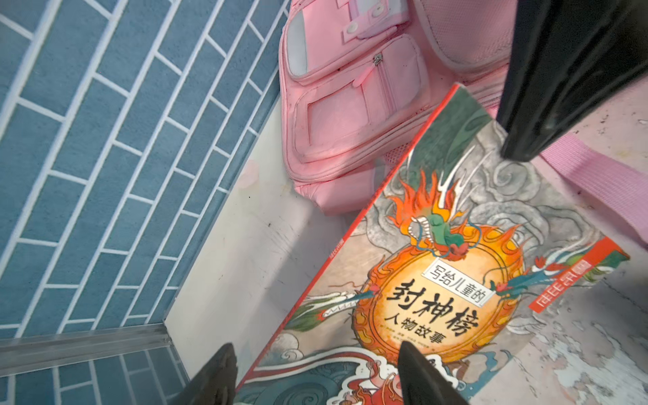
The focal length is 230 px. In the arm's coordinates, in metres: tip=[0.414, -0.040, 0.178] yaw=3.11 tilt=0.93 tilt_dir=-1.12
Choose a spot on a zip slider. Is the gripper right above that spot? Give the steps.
Zip slider: pixel (368, 71)
Where the gripper would land: (346, 341)
Offset right in the image ≈ 0.006 m
Offset up in the image ≈ 0.261 m
Image right, in the arm's axes = (cos(yaw), sin(yaw)) = (cos(3.11), sin(3.11)) = (-1.000, 0.032)
Image up, in the arm's axes = (-sin(yaw), cos(yaw)) = (-0.032, -1.000)
Move = offset right × image right + offset up × image up = 0.006 × (-1.000, 0.032) + 0.261 × (-0.032, -1.000) = (-0.014, -0.261) m
Goal = tip + move = (0.414, -0.040) + (-0.014, -0.261) = (0.400, -0.301) m
Length of the move = √((-0.014)² + (-0.261)²) = 0.261 m
Lined up (within 0.02 m)? 0.261 ≥ 0.02, so no
